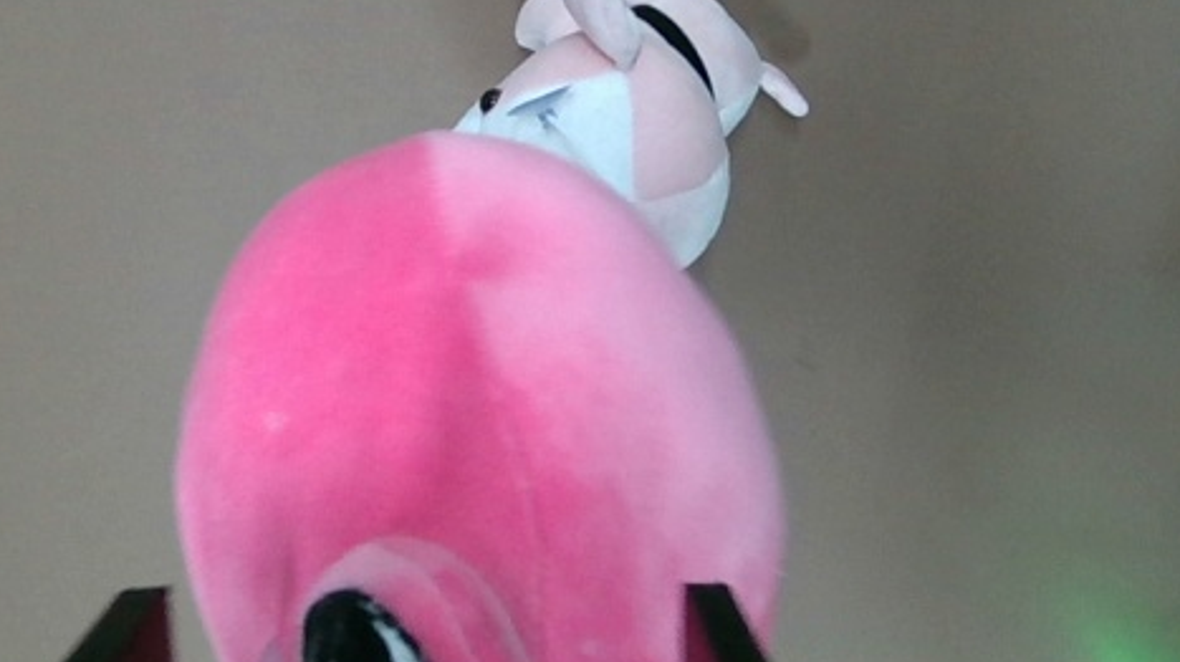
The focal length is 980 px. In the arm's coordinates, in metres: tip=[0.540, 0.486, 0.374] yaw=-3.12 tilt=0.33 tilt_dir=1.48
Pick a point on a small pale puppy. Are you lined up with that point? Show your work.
Small pale puppy: pixel (632, 99)
Where the gripper would land: (488, 59)
Error right in the picture ≈ 0.057 m
Error up in the picture ≈ 0.021 m (measured in the arm's xy plane; from this camera angle, the point appears below the landing spot)
Picture right, in the arm's axes = (cos(yaw), sin(yaw)) = (cos(-3.12), sin(-3.12)) = (-1.000, -0.022)
Picture up, in the arm's axes = (-sin(yaw), cos(yaw)) = (0.022, -1.000)
Move = error right × picture right + error up × picture up = 0.057 × (-1.000, -0.022) + 0.021 × (0.022, -1.000) = (-0.057, -0.022) m
Goal = tip + move = (0.540, 0.486) + (-0.057, -0.022) = (0.483, 0.464) m
Length of the move = √((-0.057)² + (-0.022)²) = 0.061 m
Lined up (within 0.02 m)? 0.061 ≥ 0.02, so no
